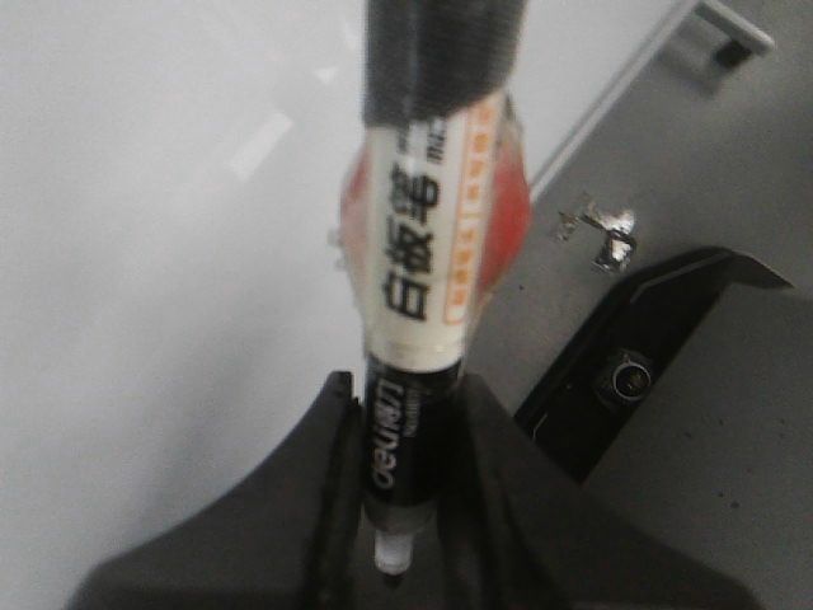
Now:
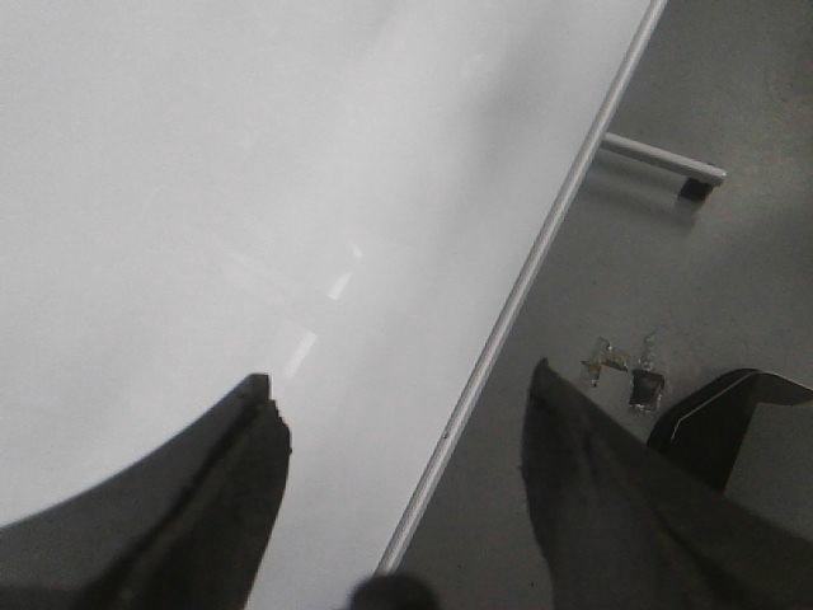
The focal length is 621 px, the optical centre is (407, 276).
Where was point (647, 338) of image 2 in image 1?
[632, 201]
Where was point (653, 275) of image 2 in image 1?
[659, 136]
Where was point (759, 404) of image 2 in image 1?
[732, 284]
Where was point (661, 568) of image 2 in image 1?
on the gripper
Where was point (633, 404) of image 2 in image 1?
[599, 263]
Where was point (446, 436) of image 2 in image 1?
hidden
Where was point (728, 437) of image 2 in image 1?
[689, 313]
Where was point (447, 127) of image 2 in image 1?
out of view
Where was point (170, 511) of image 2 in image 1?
on the gripper
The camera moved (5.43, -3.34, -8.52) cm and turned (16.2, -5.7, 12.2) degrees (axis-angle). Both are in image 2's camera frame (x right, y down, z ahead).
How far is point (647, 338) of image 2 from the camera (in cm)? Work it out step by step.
Match in image 1: (632, 201)
Lens distortion: small
With the camera's turn undone = (632, 201) rotated by (-16.2, 5.7, -12.2) degrees = (700, 322)
Parallax in x = 700 - 647 = 53 px
Pixels from centre = 700 - 407 = 293 px
Depth = (focal length * move right - pixels from centre * move ahead) / parallax = (621 * 5.43 - 293 * (-8.52)) / 53 = (3372.03 - (-2496.36)) / 53 = 5868.39 / 53 = 110.7 cm
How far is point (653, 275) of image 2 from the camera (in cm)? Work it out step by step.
Match in image 1: (659, 136)
Lens distortion: small
With the camera's turn undone = (659, 136) rotated by (-16.2, 5.7, -12.2) degrees = (706, 254)
Parallax in x = 706 - 653 = 53 px
Pixels from centre = 706 - 407 = 299 px
Depth = (focal length * move right - pixels from centre * move ahead) / parallax = (621 * 5.43 - 299 * (-8.52)) / 53 = (3372.03 - (-2547.48)) / 53 = 5919.51 / 53 = 111.7 cm
